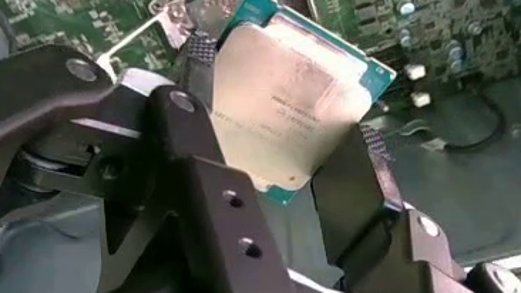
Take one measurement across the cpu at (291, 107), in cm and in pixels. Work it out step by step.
Physical size ≈ 4.0 cm
Edges: (214, 59), (340, 138)
Size in pixels = √((340 - 214)² + (138 - 59)²) = 149 px
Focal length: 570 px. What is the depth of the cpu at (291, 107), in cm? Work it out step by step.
Distance from the camera = focal length · physical size / size in pixels = 570 · 4.0 / 149 = 15.3 cm
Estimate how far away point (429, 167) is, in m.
0.33
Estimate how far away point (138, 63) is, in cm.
35.8
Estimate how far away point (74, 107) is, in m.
0.10
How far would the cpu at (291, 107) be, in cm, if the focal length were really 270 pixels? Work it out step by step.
Distance from the camera = focal length · physical size / size in pixels = 270 · 4.0 / 149 = 7.2 cm
